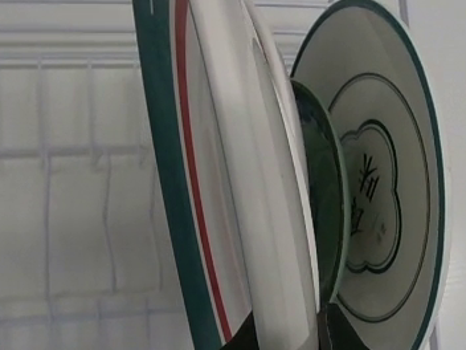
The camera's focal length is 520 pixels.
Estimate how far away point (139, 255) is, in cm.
36.1
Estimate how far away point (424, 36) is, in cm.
41.5
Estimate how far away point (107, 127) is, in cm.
36.4
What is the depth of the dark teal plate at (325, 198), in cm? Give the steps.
True size ≈ 9.3 cm
Opposite edges: (315, 96), (339, 285)
Size in the image = √((339 − 315)² + (285 − 96)²) = 191 px
Depth = focal length × true size / size in the image = 520 × 9.3 / 191 = 25.3 cm
